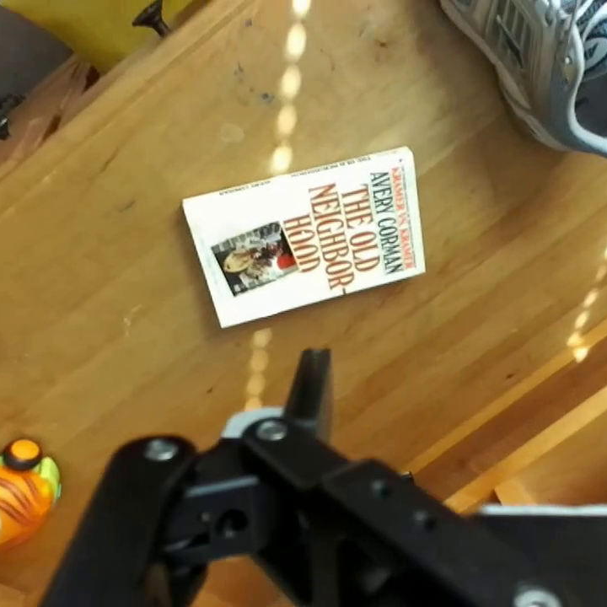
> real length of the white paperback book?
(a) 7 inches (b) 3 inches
(a)
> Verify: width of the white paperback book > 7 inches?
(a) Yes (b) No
(b)
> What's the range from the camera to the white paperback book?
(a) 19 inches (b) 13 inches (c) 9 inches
(a)
